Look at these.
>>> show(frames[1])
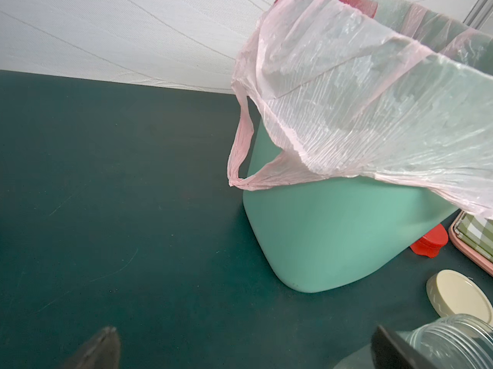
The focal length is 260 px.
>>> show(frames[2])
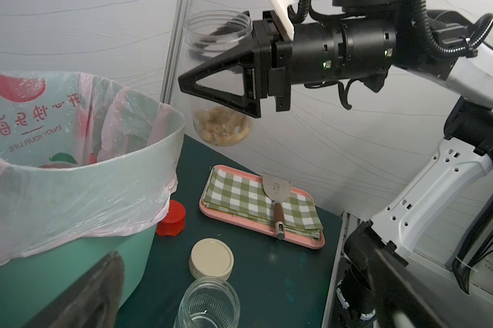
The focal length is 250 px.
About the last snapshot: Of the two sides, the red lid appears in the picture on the left.
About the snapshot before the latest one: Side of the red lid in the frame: right.
